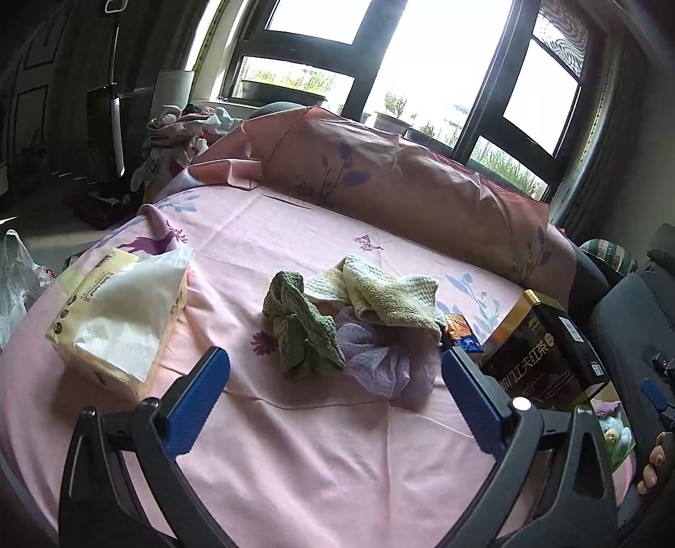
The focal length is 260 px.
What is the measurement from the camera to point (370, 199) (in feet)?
1.846

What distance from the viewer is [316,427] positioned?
7.11 inches

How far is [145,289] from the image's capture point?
14.9 centimetres

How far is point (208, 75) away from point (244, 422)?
52.87 inches

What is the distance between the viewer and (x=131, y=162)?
32.20 inches

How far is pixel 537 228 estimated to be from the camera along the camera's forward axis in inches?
22.01

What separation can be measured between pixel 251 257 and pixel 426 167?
461 mm

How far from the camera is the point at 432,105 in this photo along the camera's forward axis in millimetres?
1023

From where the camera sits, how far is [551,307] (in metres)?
0.228

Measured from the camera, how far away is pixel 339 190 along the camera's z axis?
0.571 metres

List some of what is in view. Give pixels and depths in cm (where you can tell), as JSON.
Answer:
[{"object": "green cloth", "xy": [301, 333], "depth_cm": 21.4}, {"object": "mesh puff", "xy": [386, 367]}]

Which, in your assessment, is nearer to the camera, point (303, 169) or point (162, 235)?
point (162, 235)

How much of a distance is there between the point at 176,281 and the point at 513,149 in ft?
4.914

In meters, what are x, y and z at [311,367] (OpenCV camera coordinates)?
(-0.023, 0.080, 0.217)

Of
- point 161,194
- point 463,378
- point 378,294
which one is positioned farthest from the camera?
point 161,194

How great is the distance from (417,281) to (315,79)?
1192 millimetres

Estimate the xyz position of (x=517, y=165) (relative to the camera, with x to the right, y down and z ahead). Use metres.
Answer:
(1.013, -0.622, 1.105)

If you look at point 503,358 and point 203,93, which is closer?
point 503,358
